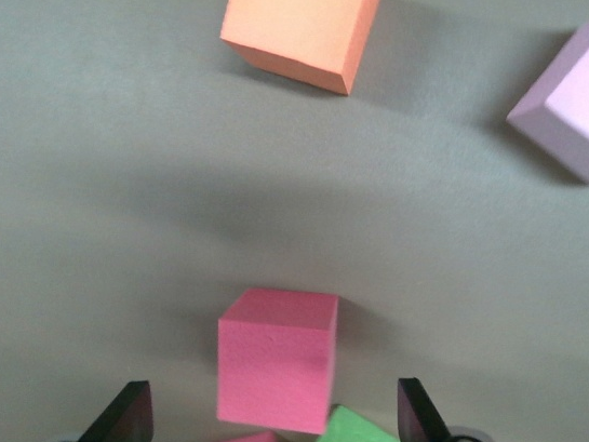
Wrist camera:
Query: What's the camera depth reading for the surface at (179, 209)?
Result: approximately 10.9 inches
Query: Depth check: which is nearer the camera, the surface at (14, 79) or the surface at (527, 178)?
Result: the surface at (527, 178)
Query: Tell me how far into the scene the surface at (164, 95) sits, measured from the camera.
Result: approximately 10.6 inches
